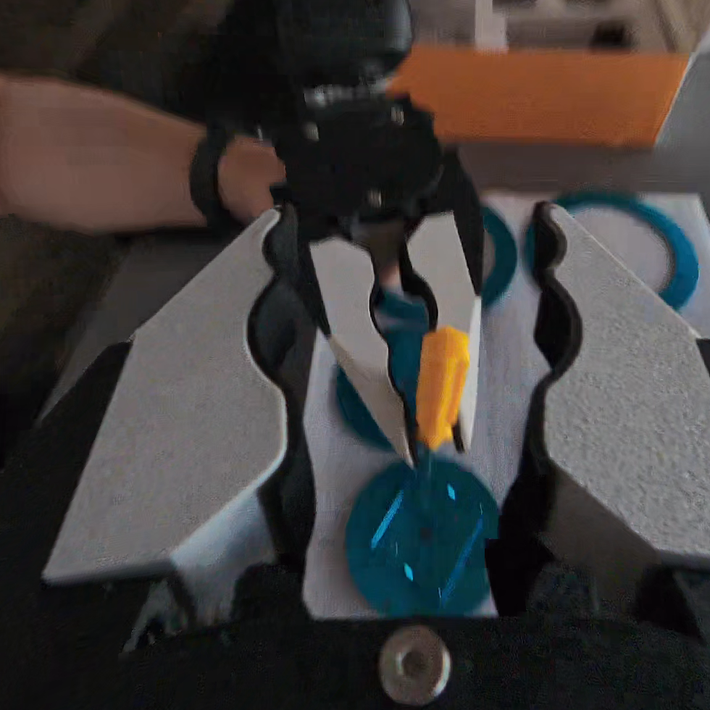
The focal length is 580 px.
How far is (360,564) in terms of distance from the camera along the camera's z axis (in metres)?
0.308

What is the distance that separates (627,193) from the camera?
0.421 meters

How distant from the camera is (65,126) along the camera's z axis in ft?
1.295

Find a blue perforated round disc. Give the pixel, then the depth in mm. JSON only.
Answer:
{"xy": [421, 542], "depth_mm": 311}

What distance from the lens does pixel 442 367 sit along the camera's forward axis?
20.1 cm

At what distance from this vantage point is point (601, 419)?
0.077 metres

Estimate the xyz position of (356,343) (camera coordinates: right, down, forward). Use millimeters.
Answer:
(3, -8, 250)

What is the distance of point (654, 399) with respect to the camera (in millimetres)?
79

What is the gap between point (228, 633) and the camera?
0.059m

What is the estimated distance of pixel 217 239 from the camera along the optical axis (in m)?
0.441
